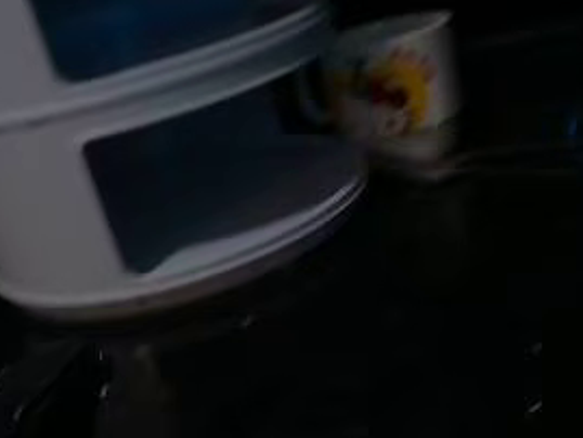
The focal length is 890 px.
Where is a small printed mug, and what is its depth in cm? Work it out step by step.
Pixel: (393, 83)
Edge pixels: (332, 105), (458, 88)
Size in the image = √((458 - 332)² + (105 - 88)²) = 127 px
True size ≈ 7.8 cm
Depth = focal length × true size / size in the image = 890 × 7.8 / 127 = 54.7 cm
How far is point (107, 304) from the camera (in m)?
0.448
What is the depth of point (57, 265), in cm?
45.2
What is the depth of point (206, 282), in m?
0.453
